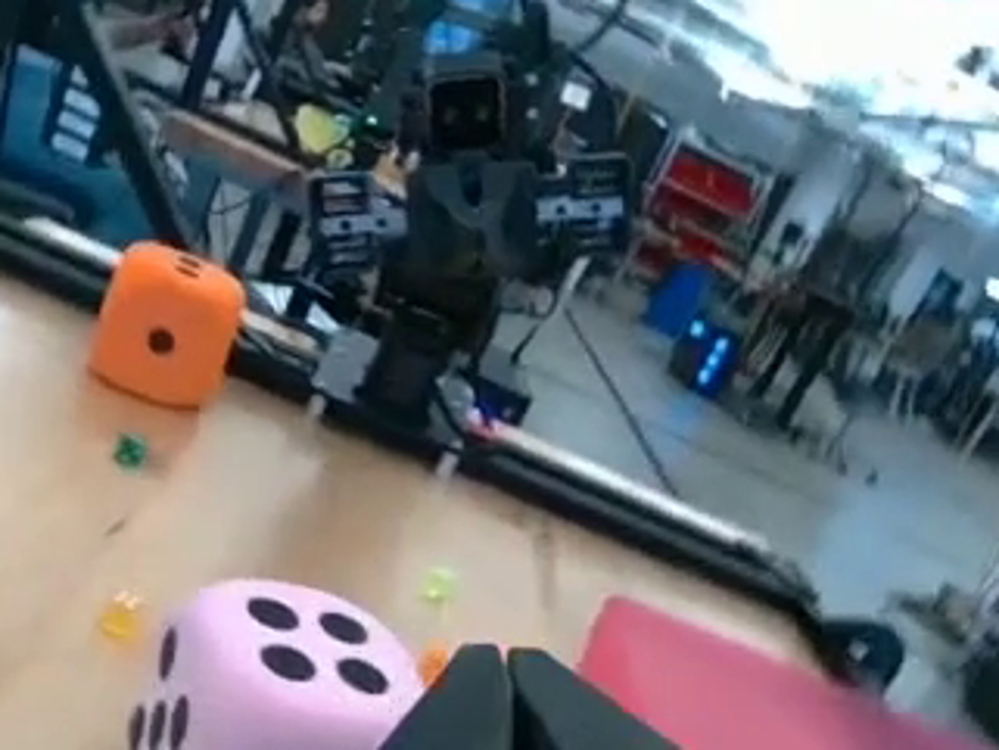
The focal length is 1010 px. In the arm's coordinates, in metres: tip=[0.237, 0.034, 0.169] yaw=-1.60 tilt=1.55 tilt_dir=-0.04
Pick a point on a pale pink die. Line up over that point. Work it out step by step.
Pale pink die: at (287, 686)
Spot straight below the gripper: below the picture
Gap right in the picture: about -0.005 m
Gap up in the picture: about 0.158 m
Picture right, in the arm's axes = (cos(yaw), sin(yaw)) = (cos(-1.60), sin(-1.60)) = (-0.029, -1.000)
Picture up, in the arm's axes = (-sin(yaw), cos(yaw)) = (1.000, -0.029)
Move = gap right * picture right + gap up * picture up = -0.005 * (-0.029, -1.000) + 0.158 * (1.000, -0.029) = (0.158, 0.000) m
New position = tip + move = (0.237, 0.034) + (0.158, 0.000) = (0.395, 0.034) m
Distance to move = sqrt(0.158^2 + 0.000^2) = 0.158 m
Lined up to begin with (within 0.02 m)? 0.158 >= 0.02, so no
